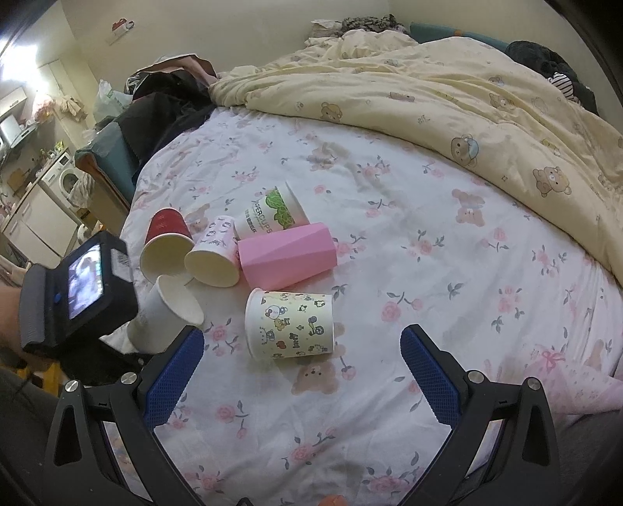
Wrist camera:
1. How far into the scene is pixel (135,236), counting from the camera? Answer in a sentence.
That's 15.3 inches.
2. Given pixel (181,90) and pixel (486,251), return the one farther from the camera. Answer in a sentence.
The more distant is pixel (181,90).
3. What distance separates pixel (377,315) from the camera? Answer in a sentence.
It's about 9.0 inches away.
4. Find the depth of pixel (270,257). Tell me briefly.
Somewhere near 9.3 inches.
